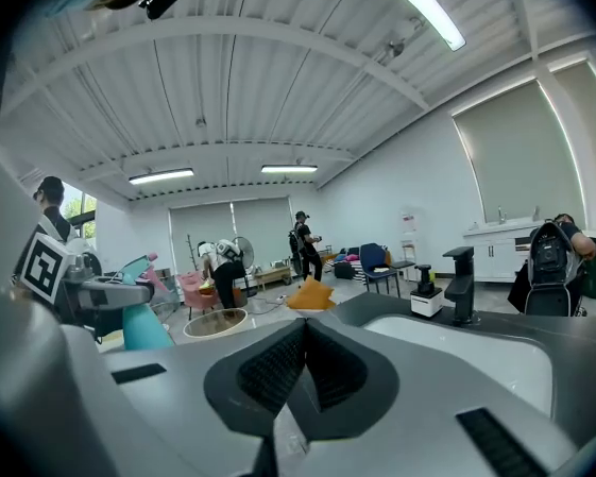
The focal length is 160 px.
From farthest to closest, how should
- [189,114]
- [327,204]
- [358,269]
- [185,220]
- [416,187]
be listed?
[327,204] → [185,220] → [358,269] → [416,187] → [189,114]

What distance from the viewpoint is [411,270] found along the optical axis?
2.359 m

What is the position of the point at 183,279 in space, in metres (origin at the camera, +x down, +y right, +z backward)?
(0.788, -2.207, -2.679)

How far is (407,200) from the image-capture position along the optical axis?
2610mm

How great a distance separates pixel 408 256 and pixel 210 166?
4252mm

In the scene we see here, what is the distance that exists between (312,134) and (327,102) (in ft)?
2.549

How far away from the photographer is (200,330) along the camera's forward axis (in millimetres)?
1333

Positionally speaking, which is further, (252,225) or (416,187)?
(252,225)

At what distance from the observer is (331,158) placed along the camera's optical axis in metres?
3.274

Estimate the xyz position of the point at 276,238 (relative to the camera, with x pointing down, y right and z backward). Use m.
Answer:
(0.000, -0.641, -4.806)

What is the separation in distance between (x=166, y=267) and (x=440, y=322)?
5.209m

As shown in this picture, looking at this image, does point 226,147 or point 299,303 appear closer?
point 299,303

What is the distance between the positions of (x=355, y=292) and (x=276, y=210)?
3267 mm

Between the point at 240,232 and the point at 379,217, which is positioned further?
the point at 240,232

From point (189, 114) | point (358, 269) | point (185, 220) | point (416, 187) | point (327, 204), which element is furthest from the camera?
point (327, 204)

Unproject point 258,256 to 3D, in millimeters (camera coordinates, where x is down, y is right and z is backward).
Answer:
(527, -1149, -4604)

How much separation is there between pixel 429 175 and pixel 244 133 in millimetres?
3184

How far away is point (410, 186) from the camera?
2.502 metres

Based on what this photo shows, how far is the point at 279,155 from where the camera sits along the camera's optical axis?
2885mm

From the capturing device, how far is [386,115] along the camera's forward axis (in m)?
2.180

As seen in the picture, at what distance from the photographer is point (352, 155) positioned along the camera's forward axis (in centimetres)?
339.5

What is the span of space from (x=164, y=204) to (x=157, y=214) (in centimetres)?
31.7

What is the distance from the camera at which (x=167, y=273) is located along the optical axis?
3.480 m
